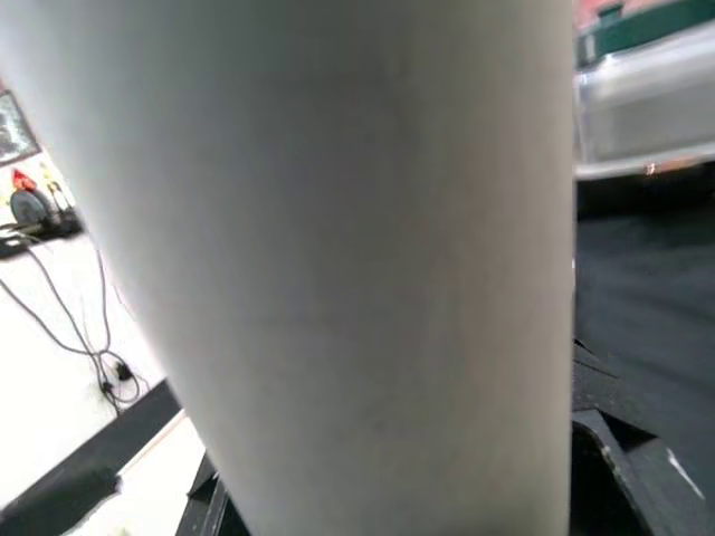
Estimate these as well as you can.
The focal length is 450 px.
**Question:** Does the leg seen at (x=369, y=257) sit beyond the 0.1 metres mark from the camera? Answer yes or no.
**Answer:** no

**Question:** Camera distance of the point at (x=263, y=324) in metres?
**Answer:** 0.050 metres

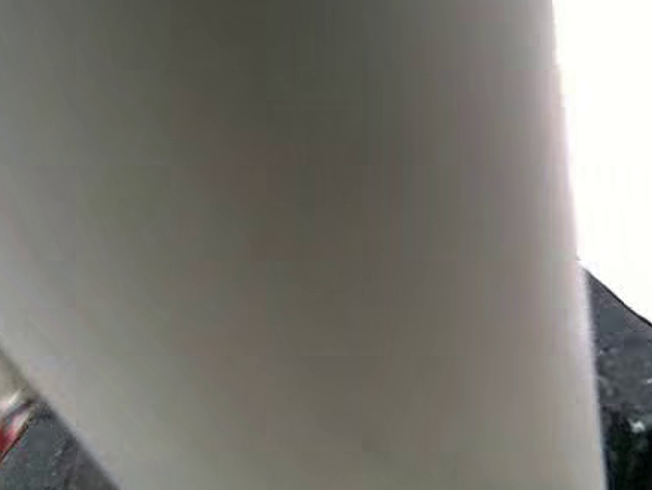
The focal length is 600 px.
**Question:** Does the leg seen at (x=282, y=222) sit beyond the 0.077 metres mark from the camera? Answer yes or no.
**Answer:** no

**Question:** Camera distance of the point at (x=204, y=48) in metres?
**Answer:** 0.037 metres

